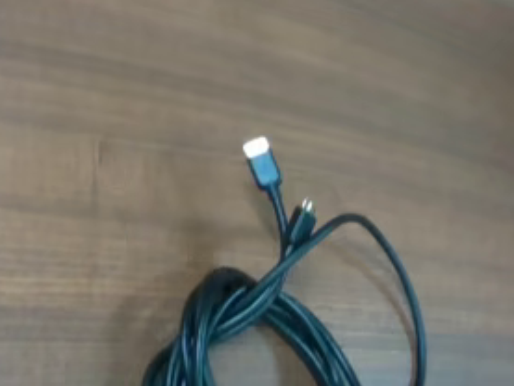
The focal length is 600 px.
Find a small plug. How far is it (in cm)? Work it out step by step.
Position in the image: (262, 160)
Opposite edges: (253, 139), (271, 187)
Apparent size = sqrt((271 - 253)**2 + (187 - 139)**2) = 51 px
Physical size ~ 3.0 cm
Depth = focal length * physical size / apparent size = 600 * 3.0 / 51 = 35.3 cm
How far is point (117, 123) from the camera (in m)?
0.357
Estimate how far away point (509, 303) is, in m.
0.466
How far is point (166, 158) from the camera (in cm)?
36.3
